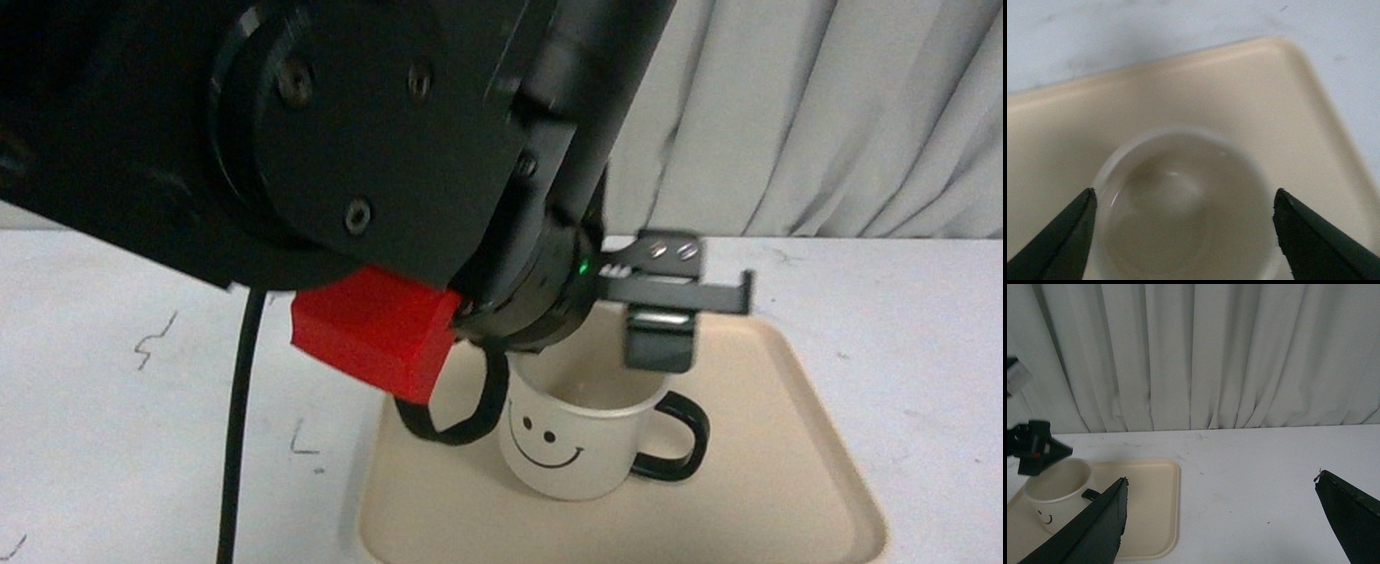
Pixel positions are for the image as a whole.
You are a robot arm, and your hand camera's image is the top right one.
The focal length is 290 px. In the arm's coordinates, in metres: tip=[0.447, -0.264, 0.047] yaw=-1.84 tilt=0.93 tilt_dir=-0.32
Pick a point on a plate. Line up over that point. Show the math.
Plate: pixel (1033, 141)
Spot straight below the gripper: (1150, 223)
Gap right in the image ≈ -0.097 m
Gap up in the image ≈ 0.061 m
Image right, in the arm's axes = (cos(yaw), sin(yaw)) = (cos(-1.84), sin(-1.84)) = (-0.266, -0.964)
Image up, in the arm's axes = (-sin(yaw), cos(yaw)) = (0.964, -0.266)
Move = gap right * image right + gap up * image up = -0.097 * (-0.266, -0.964) + 0.061 * (0.964, -0.266) = (0.085, 0.077) m
Target = tip + move = (0.447, -0.264) + (0.085, 0.077) = (0.532, -0.187) m
Distance to move = sqrt(0.085^2 + 0.077^2) = 0.115 m
Lined up before the move (within 0.02 m)? 0.115 >= 0.02, so no
